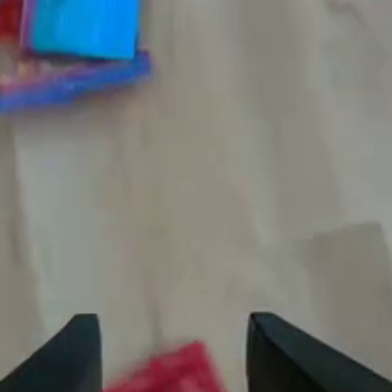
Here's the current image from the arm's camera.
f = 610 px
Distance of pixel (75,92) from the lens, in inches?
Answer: Depth: 9.9 inches.
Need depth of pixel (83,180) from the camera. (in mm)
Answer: The depth is 252 millimeters.
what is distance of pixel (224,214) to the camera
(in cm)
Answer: I'd estimate 23.7 centimeters.
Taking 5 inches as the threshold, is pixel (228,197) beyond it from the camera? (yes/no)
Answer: Yes.
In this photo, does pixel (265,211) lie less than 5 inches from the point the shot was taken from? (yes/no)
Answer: No.
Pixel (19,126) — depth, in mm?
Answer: Looks like 264 millimeters.
